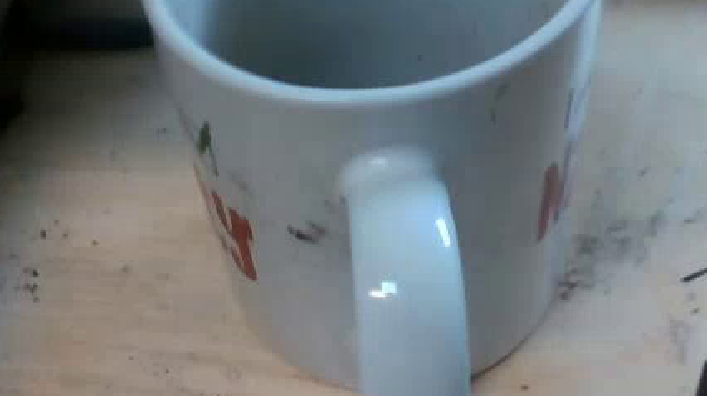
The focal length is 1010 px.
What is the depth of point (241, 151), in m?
0.180
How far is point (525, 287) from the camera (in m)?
0.219
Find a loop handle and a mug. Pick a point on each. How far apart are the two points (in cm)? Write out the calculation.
Loop handle: pixel (407, 353), depth ≈ 15.6 cm
Mug: pixel (299, 171), depth ≈ 17.6 cm
Gap across the image ≈ 3.4 cm
Depth gap = 17.6 - 15.6 = 2.0 cm
Distance = sqrt(gap across the image^2 + depth gap^2) = sqrt(3.4^2 + 2.0^2) = 3.9 cm
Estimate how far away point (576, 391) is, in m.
0.230
